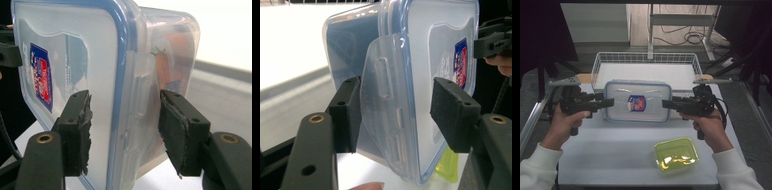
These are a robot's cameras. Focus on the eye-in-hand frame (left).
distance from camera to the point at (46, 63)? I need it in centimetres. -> Depth: 18 centimetres.
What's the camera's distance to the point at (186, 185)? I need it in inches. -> Looks like 12 inches.
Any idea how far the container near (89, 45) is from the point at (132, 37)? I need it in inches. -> Close to 1 inch.
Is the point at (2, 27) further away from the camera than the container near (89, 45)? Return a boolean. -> true
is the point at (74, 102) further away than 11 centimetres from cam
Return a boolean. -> false
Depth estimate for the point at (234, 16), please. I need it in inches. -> That's 20 inches.
